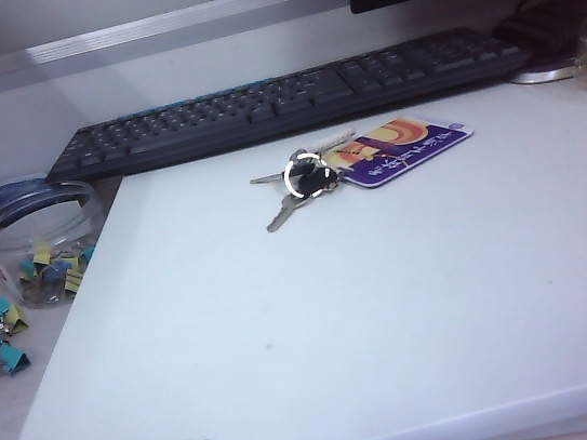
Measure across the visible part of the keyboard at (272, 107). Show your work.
Actual span ≈ 42.4 cm
Edges: (54, 163), (513, 47)
Span in the image = √((513 - 54)² + (163 - 47)²) = 473 px
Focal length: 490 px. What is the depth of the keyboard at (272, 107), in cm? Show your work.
Depth = focal length · actual span / span in the image = 490 · 42.4 / 473 = 43.9 cm
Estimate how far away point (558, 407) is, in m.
0.19
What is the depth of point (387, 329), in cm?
23.1
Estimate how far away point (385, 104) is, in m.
0.44
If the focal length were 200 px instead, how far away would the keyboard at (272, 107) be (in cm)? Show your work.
Depth = focal length · actual span / span in the image = 200 · 42.4 / 473 = 17.9 cm
